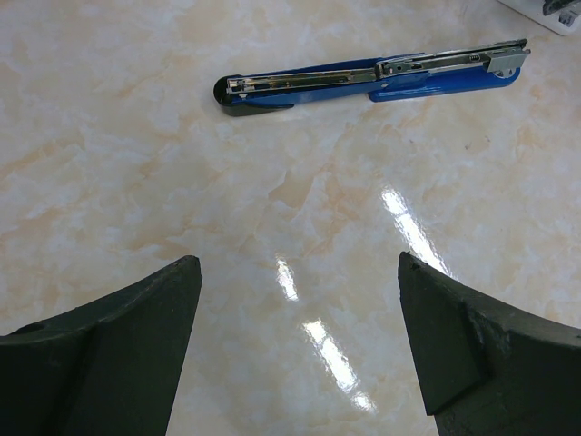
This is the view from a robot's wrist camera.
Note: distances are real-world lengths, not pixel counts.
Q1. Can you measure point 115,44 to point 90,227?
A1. 0.164 m

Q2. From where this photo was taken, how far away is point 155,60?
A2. 0.314 m

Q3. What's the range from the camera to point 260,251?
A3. 0.298 m

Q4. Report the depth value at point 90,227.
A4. 0.288 m

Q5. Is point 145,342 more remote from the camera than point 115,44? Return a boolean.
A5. False

